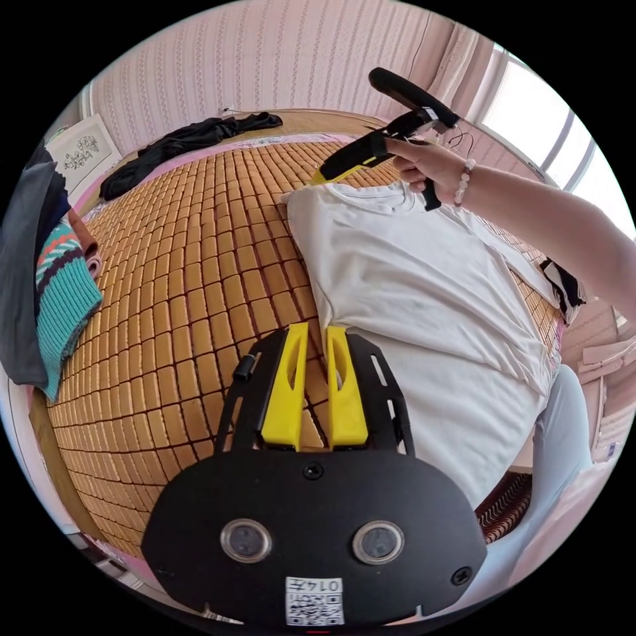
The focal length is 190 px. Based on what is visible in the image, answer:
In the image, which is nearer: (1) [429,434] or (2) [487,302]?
(1) [429,434]

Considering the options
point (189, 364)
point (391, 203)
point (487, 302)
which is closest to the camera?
point (189, 364)

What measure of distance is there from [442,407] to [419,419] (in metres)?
0.034

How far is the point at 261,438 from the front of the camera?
6.1cm

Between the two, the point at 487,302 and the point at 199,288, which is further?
the point at 487,302

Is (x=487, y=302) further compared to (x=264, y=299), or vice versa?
(x=487, y=302)

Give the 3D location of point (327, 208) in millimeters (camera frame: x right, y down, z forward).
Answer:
(9, -175, 252)

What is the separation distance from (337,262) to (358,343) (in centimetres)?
14.1

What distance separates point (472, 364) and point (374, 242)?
0.692ft

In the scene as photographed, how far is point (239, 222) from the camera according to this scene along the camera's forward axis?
0.735 ft

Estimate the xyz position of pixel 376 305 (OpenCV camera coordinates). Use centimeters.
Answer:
(5.9, -2.0, 19.7)

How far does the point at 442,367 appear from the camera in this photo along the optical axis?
18.3 cm

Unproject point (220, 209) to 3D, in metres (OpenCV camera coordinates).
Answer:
(-0.157, -0.176, 0.232)

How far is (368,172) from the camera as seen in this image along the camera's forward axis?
34.0 cm

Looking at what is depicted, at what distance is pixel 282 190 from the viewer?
0.268 metres

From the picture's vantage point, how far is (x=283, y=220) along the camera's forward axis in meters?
0.236

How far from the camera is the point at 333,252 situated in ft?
0.728

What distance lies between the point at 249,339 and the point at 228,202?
0.238 meters

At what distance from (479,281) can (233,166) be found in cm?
53.9

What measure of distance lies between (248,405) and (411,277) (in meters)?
0.234

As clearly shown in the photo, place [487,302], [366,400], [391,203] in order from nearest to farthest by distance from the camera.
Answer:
[366,400] → [487,302] → [391,203]

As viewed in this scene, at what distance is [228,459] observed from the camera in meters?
0.046

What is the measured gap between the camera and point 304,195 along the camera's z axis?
0.216 m
